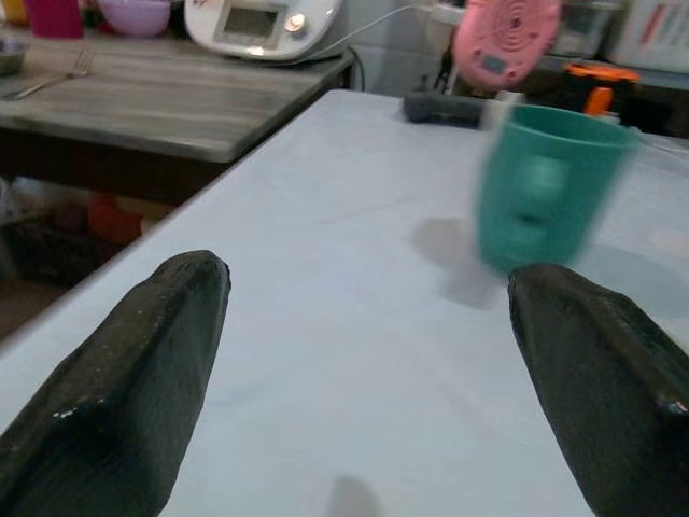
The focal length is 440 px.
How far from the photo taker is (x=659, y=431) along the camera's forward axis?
5.8cm

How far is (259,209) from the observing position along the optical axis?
33.0 cm

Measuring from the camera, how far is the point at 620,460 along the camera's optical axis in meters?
0.064

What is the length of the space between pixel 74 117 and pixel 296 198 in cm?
29.2

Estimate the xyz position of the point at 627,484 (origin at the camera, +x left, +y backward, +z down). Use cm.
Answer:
(-4.1, -6.4, 3.4)

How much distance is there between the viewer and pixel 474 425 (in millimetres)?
183

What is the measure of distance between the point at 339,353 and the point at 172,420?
14.4 centimetres

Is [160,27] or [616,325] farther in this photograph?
[160,27]

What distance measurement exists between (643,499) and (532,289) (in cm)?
4.0

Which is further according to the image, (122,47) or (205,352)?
(122,47)

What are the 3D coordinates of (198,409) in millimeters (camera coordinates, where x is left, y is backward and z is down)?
(28, -84, 31)

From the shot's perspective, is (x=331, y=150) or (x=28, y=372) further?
(x=331, y=150)

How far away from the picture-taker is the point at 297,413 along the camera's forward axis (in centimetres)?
17.9

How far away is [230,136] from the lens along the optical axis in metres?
0.459

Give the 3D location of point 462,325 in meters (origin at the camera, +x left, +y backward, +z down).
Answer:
(-0.064, -0.236, 0.040)

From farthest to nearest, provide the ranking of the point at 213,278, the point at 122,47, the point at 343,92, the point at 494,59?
the point at 122,47 → the point at 343,92 → the point at 494,59 → the point at 213,278

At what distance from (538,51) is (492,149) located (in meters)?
0.433

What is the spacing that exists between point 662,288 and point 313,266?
0.231m

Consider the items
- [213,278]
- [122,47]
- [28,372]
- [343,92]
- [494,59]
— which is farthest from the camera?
[122,47]

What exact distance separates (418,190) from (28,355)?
11.76 inches

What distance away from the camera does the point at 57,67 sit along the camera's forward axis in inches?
25.27

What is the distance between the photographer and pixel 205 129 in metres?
0.468

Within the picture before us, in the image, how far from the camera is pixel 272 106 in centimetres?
56.8
